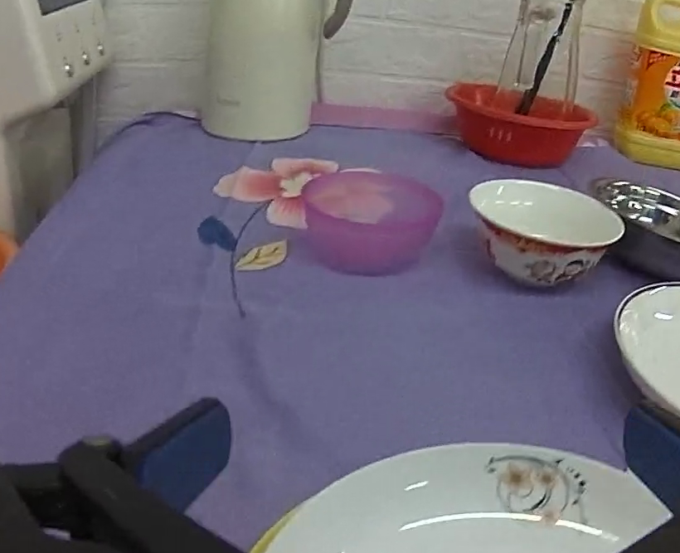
**Question:** Depth to point (427, 233), please. I need it in mm. Just the number.
**Answer:** 420

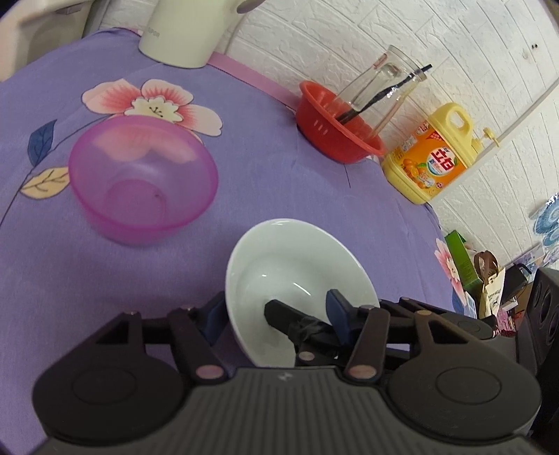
**Question:** Depth to point (423, 327), please. I need it in mm. Just the number.
**Answer:** 80

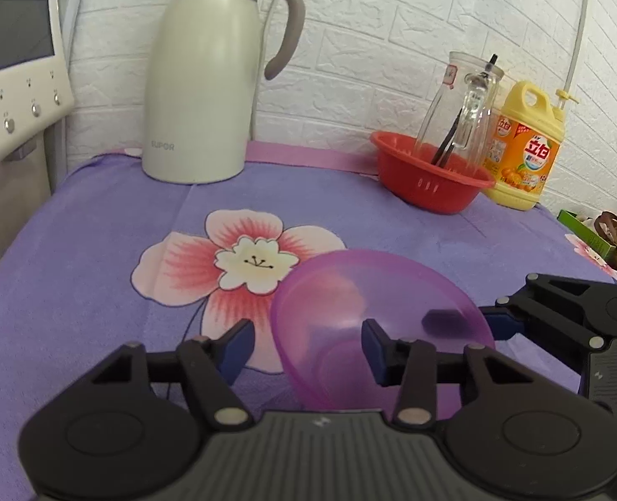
**Question:** Depth to point (384, 290), please. I need it in mm. Just the number.
**Answer:** 170

